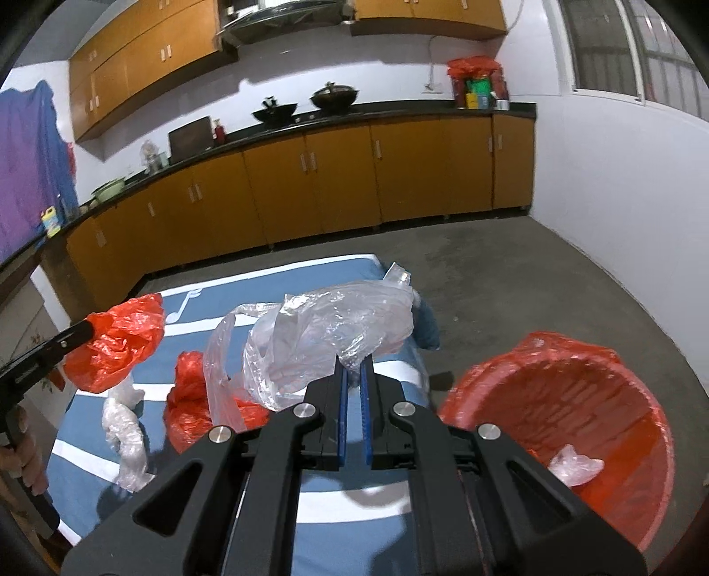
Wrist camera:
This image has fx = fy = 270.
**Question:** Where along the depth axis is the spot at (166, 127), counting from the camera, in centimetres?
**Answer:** 158.6 centimetres

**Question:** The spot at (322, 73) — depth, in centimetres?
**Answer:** 155.8 centimetres

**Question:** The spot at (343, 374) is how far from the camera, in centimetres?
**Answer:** 9.4 centimetres

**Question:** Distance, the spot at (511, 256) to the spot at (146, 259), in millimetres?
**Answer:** 2489 millimetres

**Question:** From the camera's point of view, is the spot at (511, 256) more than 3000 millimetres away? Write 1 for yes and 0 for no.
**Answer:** 0

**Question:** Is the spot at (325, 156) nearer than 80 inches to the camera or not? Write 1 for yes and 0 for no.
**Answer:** 1

